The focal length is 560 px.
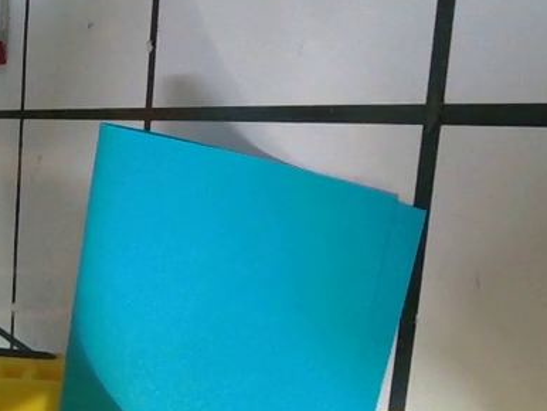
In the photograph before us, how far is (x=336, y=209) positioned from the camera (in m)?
0.120

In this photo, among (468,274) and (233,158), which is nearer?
(468,274)

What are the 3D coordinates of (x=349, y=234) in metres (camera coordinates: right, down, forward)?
(0.016, 0.006, 0.118)

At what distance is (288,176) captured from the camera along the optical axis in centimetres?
12.6

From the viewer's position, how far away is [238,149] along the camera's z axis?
14.7 centimetres

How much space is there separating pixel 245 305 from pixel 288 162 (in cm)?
3.5

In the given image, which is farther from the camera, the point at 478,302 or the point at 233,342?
the point at 233,342

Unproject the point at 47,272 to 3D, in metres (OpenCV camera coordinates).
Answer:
(-0.091, 0.027, 0.228)

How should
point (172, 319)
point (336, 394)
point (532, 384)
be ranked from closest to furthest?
point (532, 384)
point (336, 394)
point (172, 319)

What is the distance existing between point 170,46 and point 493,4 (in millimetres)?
100

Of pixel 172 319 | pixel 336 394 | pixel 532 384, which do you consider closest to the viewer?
pixel 532 384

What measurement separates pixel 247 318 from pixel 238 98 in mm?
57

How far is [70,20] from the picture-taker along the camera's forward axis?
0.714 feet

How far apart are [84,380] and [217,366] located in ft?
0.143

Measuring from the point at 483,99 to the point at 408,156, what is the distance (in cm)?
1.8

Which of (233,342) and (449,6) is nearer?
(449,6)

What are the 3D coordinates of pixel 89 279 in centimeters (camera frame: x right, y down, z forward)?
(-4.9, 2.0, 15.0)

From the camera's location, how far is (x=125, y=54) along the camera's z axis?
188 millimetres

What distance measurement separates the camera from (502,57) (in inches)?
3.85

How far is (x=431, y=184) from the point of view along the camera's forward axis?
0.107m

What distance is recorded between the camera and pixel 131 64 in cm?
18.6

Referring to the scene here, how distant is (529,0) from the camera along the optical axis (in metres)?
0.095

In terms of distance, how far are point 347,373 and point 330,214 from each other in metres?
0.034
